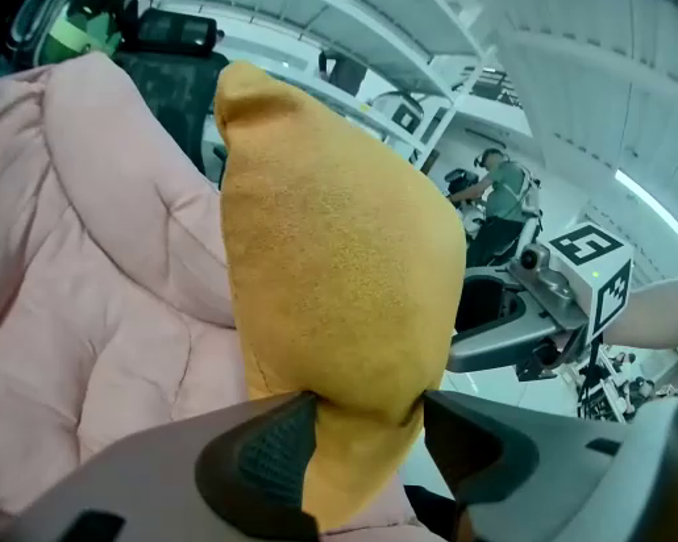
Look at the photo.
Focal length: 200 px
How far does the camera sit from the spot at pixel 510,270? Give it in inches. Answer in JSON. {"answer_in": 6.1}
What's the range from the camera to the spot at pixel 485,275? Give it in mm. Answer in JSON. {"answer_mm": 163}
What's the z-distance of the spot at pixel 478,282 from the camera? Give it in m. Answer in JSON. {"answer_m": 0.165}
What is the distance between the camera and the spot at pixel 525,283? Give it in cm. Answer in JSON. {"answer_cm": 13.2}
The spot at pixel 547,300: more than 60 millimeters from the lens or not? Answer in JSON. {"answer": true}
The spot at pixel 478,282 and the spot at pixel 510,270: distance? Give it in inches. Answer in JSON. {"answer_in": 1.4}
